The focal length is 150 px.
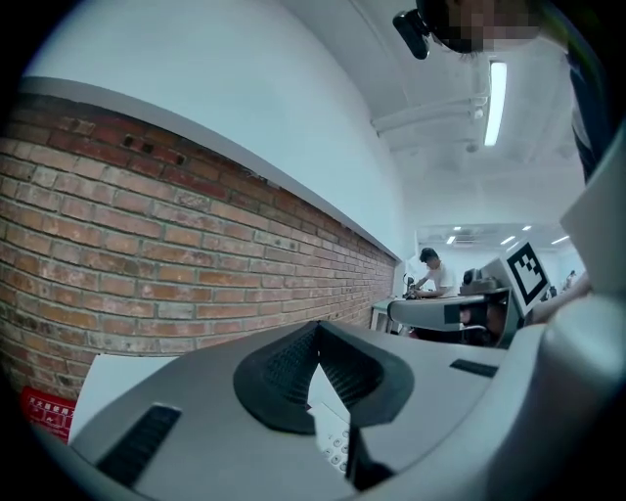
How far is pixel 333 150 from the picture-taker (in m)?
0.718

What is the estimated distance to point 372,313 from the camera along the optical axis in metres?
1.591

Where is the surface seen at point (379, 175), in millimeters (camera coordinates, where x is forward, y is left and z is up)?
(1348, -654, 751)

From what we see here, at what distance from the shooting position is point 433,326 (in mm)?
111

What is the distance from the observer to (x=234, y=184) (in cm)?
47.8

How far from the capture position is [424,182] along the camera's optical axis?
7.983 ft

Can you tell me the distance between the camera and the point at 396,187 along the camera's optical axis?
2.103 m

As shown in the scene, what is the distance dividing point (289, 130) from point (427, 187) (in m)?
3.112

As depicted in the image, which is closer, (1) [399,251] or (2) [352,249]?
(2) [352,249]

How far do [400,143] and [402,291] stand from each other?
2.463 meters

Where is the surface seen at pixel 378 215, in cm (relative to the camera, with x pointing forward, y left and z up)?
(126.8, -57.5, 30.4)

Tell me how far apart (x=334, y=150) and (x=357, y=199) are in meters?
0.349

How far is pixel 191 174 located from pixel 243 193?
194 millimetres

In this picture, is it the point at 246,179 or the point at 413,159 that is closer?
the point at 246,179

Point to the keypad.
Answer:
[334, 446]

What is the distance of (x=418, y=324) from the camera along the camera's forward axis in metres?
0.123

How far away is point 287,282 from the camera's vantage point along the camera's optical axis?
0.672 meters

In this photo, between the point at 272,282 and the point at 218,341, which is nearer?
the point at 218,341
